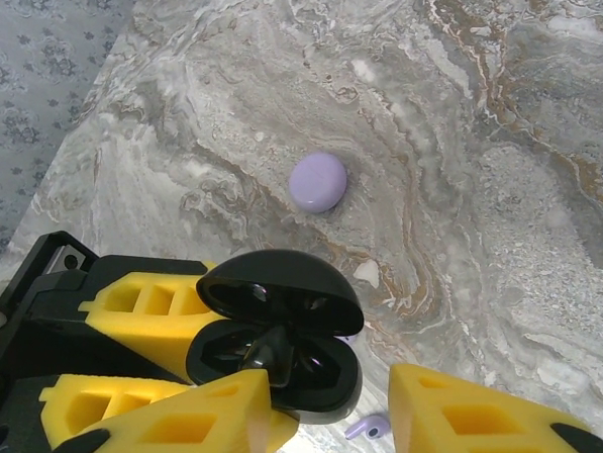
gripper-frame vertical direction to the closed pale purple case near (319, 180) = Down.
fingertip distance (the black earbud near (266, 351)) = 2 cm.
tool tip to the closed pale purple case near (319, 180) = 23 cm.
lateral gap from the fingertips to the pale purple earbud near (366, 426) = 3 cm to the right.
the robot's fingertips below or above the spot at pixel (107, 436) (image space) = Above.
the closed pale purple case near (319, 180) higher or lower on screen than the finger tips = Higher.
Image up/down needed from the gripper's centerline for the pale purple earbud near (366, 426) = Down.
